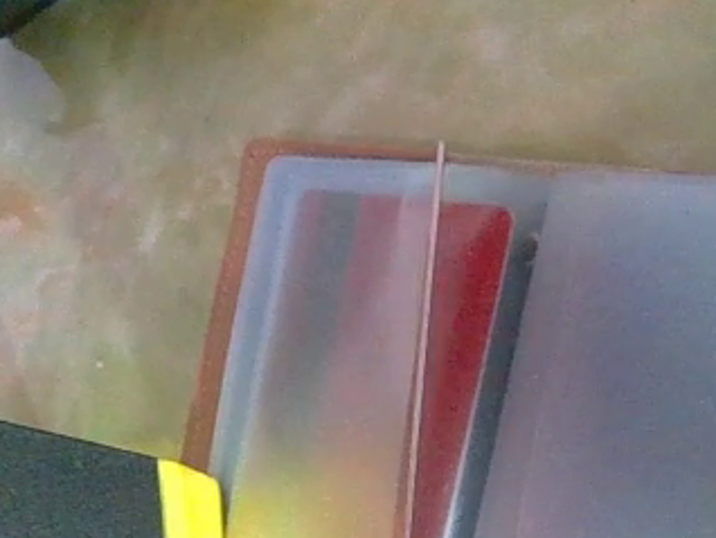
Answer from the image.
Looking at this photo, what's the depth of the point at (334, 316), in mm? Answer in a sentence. The z-distance from the camera to the point at (334, 316) is 170 mm.
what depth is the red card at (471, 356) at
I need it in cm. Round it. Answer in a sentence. In this image, the depth of the red card at (471, 356) is roughly 15 cm.
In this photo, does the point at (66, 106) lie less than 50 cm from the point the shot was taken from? yes
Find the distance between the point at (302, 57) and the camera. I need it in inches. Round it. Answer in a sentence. The point at (302, 57) has a depth from the camera of 8 in.
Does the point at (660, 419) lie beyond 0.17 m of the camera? no
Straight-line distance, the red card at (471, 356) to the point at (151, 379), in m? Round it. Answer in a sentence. Measured in 3D, the distance from the red card at (471, 356) to the point at (151, 379) is 0.11 m.
